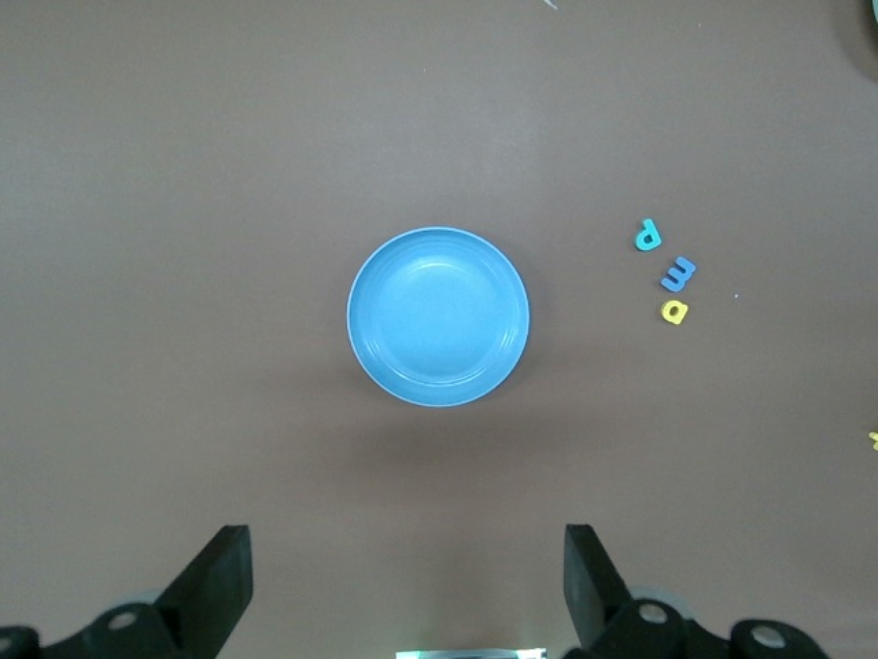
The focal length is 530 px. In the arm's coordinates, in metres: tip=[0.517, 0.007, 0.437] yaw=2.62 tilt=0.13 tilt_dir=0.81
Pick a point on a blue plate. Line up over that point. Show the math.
Blue plate: pixel (438, 317)
Going straight down, the gripper lands at: (445, 306)
Error right in the image ≈ -0.009 m
Error up in the image ≈ -0.013 m
Image right, in the arm's axes = (cos(yaw), sin(yaw)) = (cos(2.62), sin(2.62)) = (-0.867, 0.498)
Image up, in the arm's axes = (-sin(yaw), cos(yaw)) = (-0.498, -0.867)
Move = error right × image right + error up × image up = -0.009 × (-0.867, 0.498) + (-0.013) × (-0.498, -0.867) = (0.014, 0.007) m
Goal = tip + move = (0.517, 0.007) + (0.014, 0.007) = (0.531, 0.014) m
Length of the move = √(0.014² + 0.007²) = 0.016 m
Lined up to begin with (within 0.02 m)? 0.016 < 0.02, so yes
